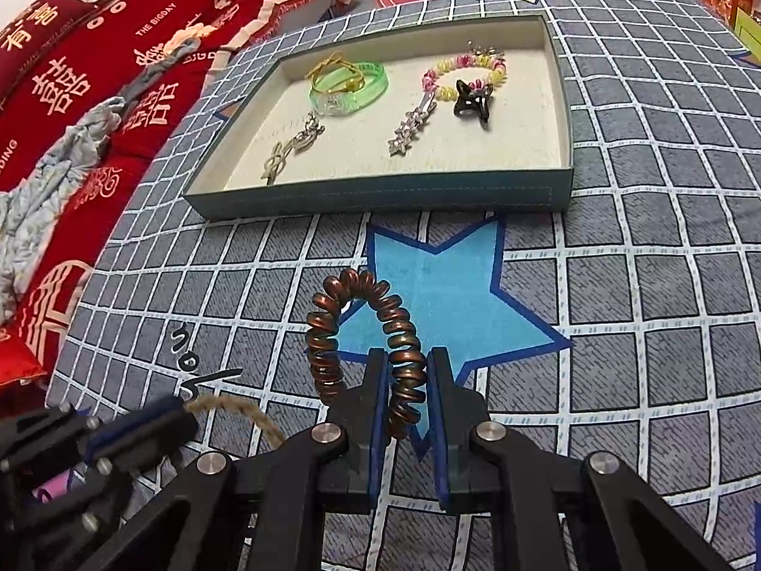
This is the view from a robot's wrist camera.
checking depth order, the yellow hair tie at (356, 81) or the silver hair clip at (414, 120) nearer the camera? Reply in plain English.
Between the yellow hair tie at (356, 81) and the silver hair clip at (414, 120), the one closer to the camera is the silver hair clip.
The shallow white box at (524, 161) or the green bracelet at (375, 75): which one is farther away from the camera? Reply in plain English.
Comparing the green bracelet at (375, 75) and the shallow white box at (524, 161), the more distant object is the green bracelet.
